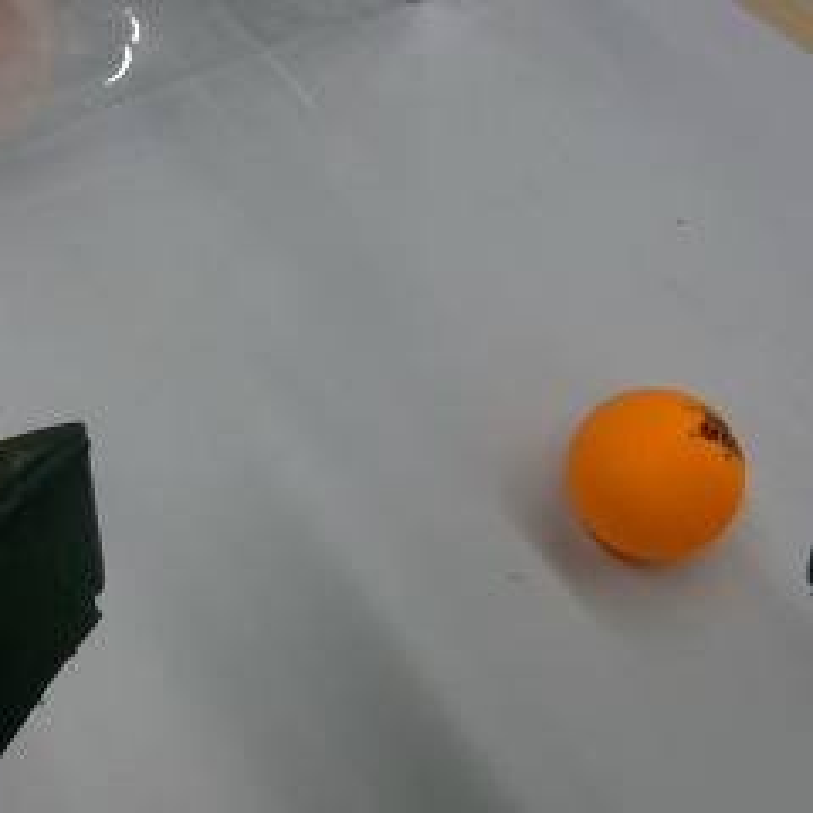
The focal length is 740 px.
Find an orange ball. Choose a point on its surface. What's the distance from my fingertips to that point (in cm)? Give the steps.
Where the fingertips would meet: pixel (449, 462), depth: about 11.2 cm
Orange ball: pixel (662, 469), depth: about 15.5 cm
Forward = object depth - fingertip depth = 15.5 - 11.2 = 4.3 cm
Right of the fingertips: about 4.8 cm
Down from the fingertips: about 0.5 cm
Straight-line distance = sqrt(forward^2 + right^2 + down^2) = sqrt(4.3^2 + 4.8^2 + 0.5^2) = 6.5 cm
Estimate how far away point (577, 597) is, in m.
0.17
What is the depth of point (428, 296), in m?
0.21
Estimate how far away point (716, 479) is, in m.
0.15
